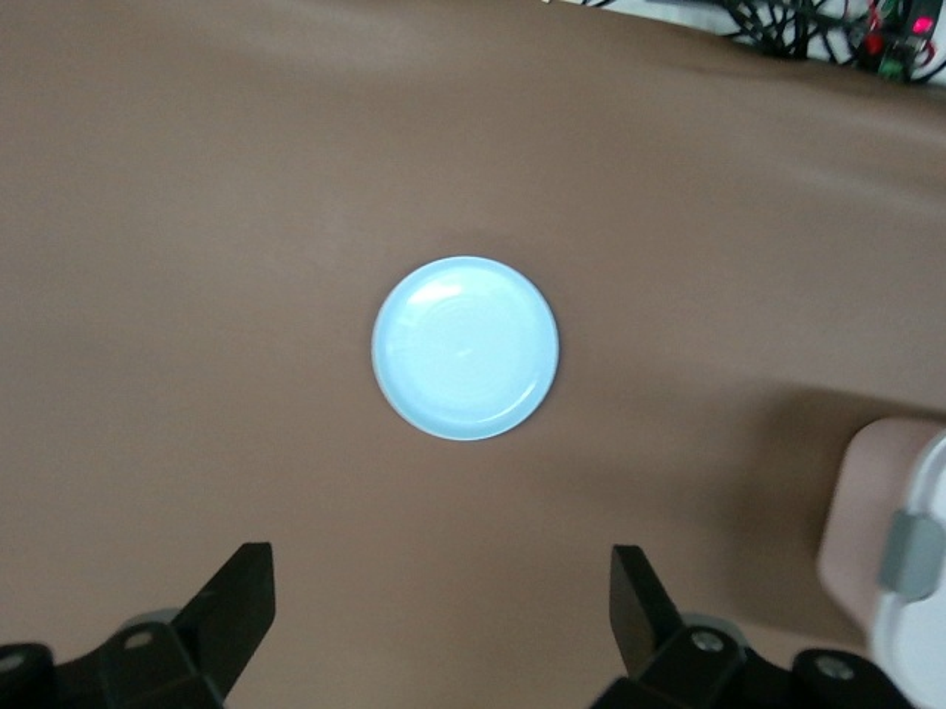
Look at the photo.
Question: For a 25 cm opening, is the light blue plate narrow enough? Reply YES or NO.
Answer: YES

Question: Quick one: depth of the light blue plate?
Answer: The light blue plate sits about 59.2 cm away.

